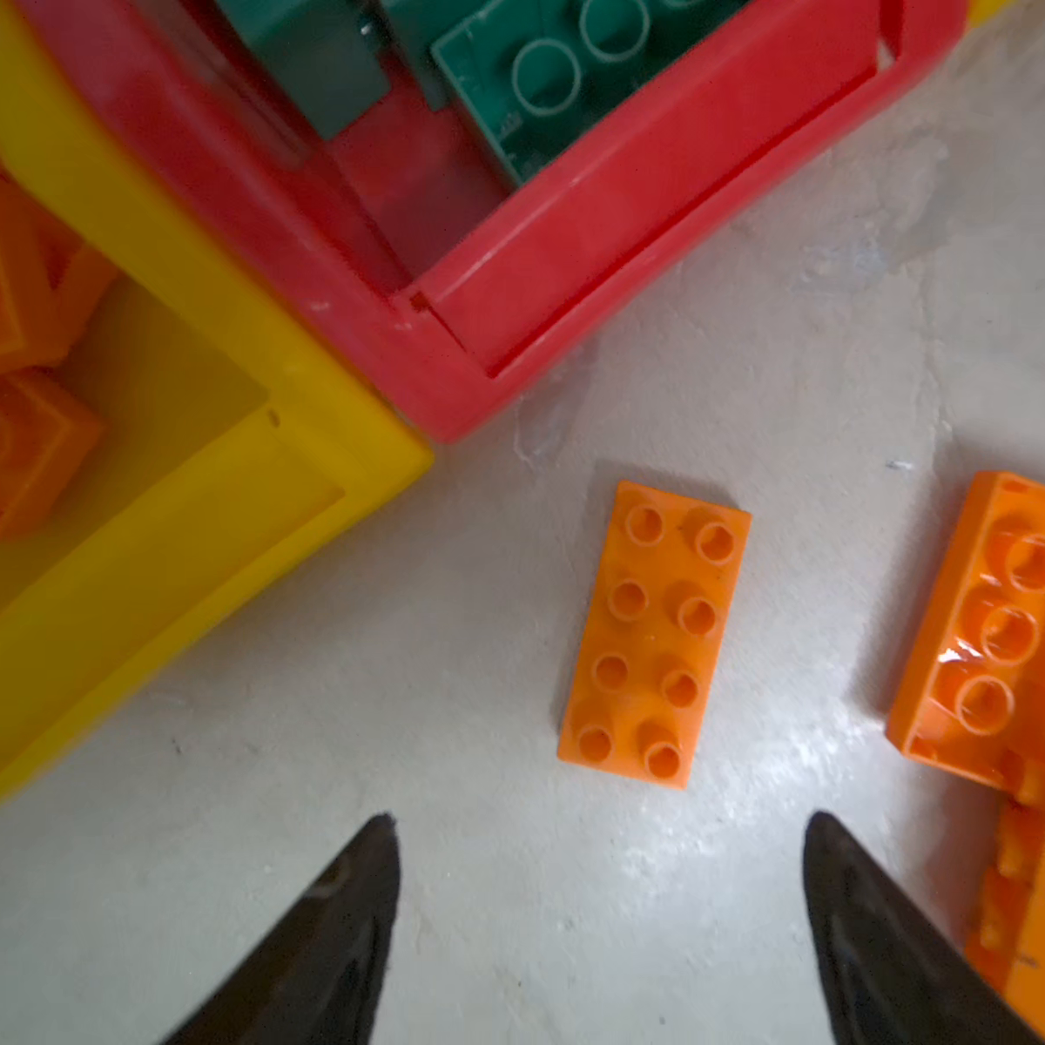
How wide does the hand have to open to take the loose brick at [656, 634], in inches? My estimate is 1.2 inches.
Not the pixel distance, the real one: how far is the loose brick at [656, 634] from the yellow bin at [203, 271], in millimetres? I get 104 millimetres.
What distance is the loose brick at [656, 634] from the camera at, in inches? That's 5.3 inches.
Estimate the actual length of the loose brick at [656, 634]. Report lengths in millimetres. It's about 63 millimetres long.
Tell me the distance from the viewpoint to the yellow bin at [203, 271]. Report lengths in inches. Roughly 2.9 inches from the viewpoint.
